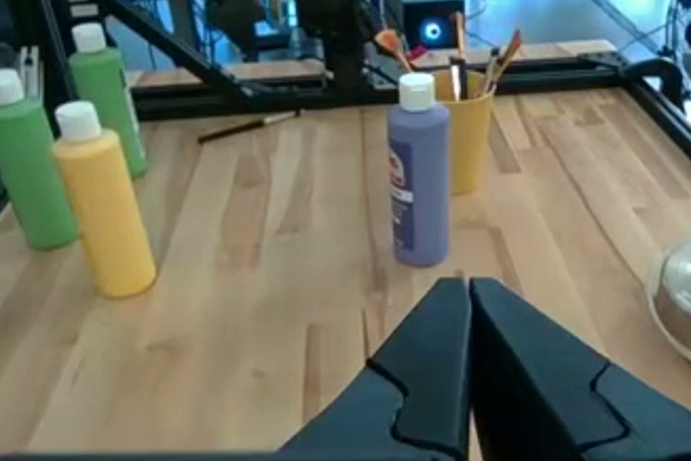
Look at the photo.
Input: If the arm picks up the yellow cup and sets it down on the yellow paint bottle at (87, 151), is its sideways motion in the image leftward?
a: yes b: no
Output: a
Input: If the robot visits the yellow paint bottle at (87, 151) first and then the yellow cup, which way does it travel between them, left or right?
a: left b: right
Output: b
